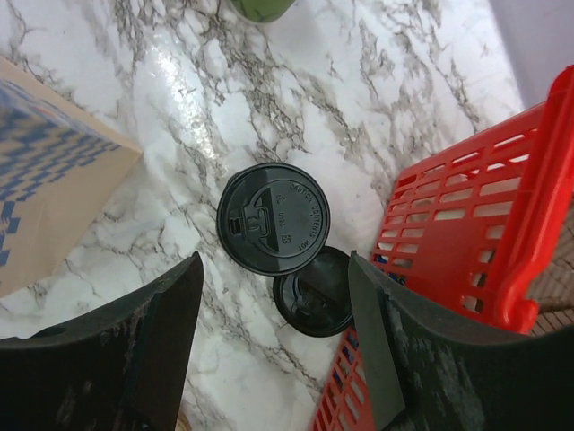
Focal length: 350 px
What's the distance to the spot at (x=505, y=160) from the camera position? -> Looks like 22.7 centimeters.
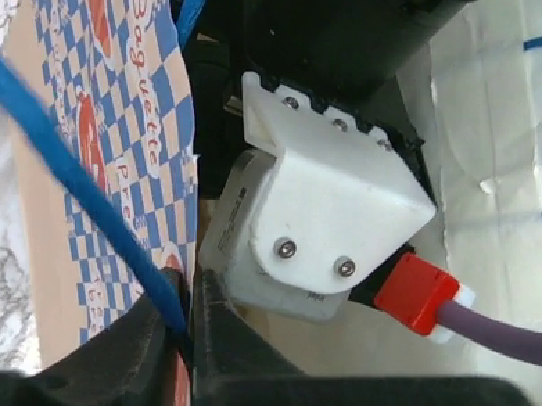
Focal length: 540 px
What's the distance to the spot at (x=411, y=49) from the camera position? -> Looks like 19.1 centimeters.
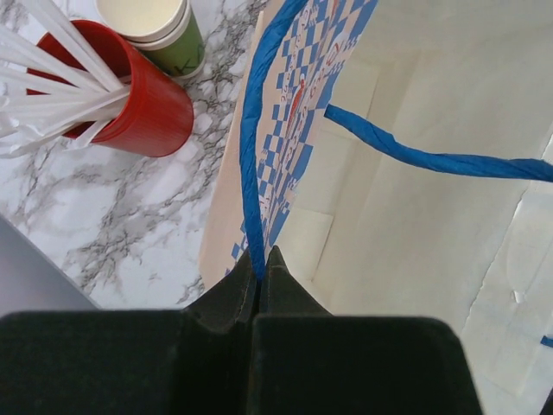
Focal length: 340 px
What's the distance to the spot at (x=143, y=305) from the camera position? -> Looks like 46.9 centimeters.
